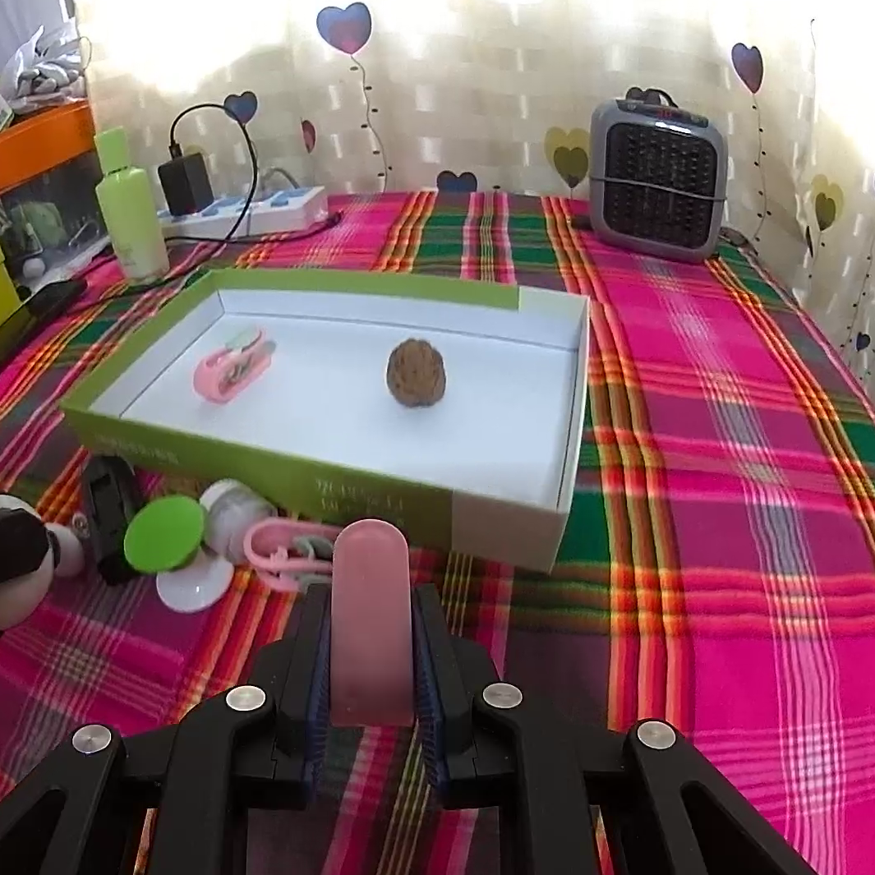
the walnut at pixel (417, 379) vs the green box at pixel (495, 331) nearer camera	the walnut
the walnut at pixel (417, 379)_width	27 mm
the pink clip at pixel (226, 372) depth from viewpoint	255 mm
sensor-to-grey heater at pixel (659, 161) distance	288 mm
